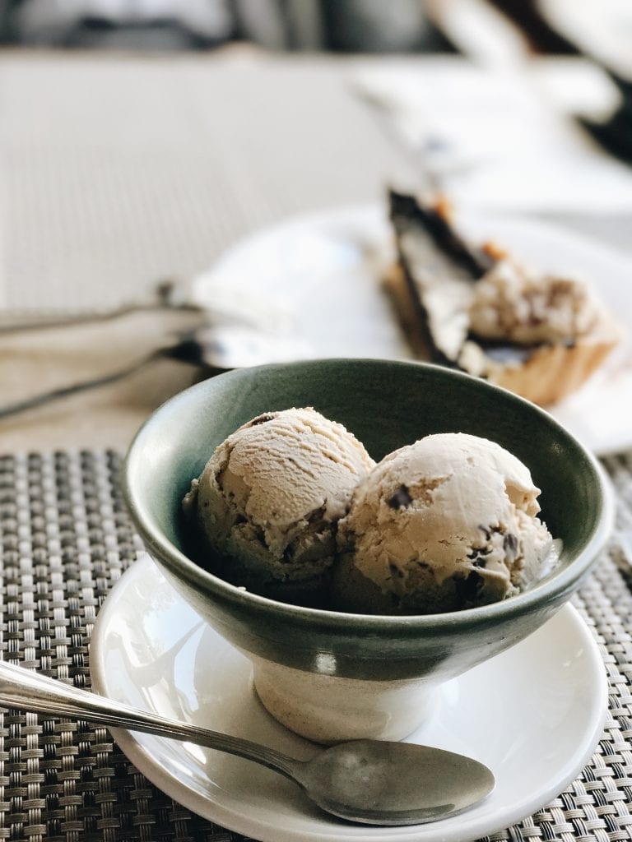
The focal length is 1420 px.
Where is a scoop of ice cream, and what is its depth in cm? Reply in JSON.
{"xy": [441, 530], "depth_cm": 35.5}
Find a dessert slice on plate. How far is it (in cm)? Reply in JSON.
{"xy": [494, 308], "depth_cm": 59.8}
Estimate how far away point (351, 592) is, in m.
0.365
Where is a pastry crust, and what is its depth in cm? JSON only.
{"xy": [519, 375], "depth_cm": 57.6}
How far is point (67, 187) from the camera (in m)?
0.756
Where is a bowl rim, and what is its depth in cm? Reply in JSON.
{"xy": [357, 620], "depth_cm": 31.8}
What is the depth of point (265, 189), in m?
0.780
